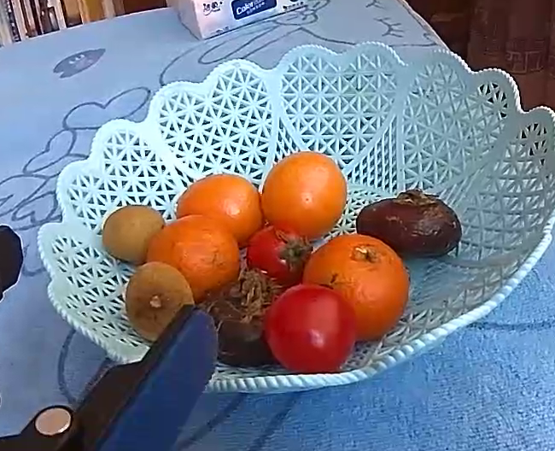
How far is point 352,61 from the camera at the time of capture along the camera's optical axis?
0.280m

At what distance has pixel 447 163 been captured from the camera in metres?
0.243

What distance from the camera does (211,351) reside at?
0.375 ft

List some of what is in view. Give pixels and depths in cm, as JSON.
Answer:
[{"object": "pale green lattice basket", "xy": [423, 116], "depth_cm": 25.9}]

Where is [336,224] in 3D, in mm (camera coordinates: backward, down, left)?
(-244, -1, -28)

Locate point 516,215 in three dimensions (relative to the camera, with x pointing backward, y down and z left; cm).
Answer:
(-18.8, -0.3, -9.1)

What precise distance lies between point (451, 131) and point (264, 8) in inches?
13.10

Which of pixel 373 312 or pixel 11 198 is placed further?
pixel 11 198

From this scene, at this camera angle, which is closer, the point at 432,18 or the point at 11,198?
the point at 11,198

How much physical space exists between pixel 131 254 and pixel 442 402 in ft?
0.438

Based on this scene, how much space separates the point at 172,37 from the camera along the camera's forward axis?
52.4 cm

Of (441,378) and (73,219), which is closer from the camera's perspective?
(441,378)

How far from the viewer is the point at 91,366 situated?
0.684 ft

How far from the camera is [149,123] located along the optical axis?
27.0cm

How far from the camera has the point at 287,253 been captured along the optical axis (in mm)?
203

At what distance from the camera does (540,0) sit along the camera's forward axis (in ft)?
2.583

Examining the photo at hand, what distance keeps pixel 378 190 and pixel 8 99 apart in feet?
1.352

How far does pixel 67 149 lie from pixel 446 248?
28.9cm
